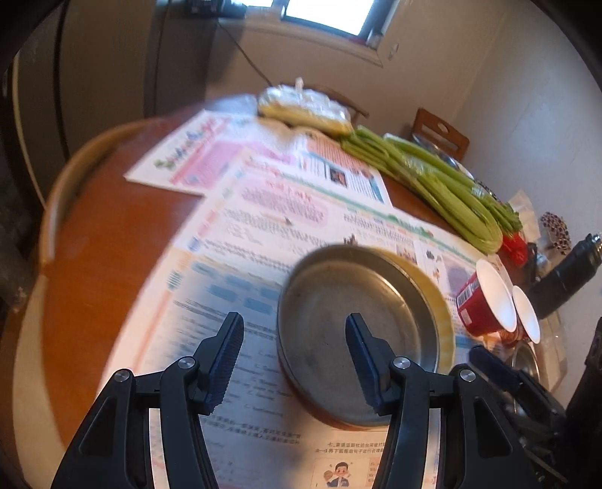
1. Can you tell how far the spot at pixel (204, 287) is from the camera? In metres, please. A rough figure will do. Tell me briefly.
The spot at pixel (204, 287) sits 0.18 metres from the camera.
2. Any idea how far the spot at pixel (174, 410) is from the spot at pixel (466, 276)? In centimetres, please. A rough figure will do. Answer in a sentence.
The actual distance between the spot at pixel (174, 410) and the spot at pixel (466, 276) is close to 40 centimetres.
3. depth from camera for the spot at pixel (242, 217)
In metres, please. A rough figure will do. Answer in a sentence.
The camera sees the spot at pixel (242, 217) at a depth of 0.23 metres.
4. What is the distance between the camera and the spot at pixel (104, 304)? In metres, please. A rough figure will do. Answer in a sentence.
The spot at pixel (104, 304) is at a depth of 0.14 metres.
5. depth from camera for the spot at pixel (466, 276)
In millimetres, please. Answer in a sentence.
Looking through the camera, the spot at pixel (466, 276) is about 301 millimetres away.
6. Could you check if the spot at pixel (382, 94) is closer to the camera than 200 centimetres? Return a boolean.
True
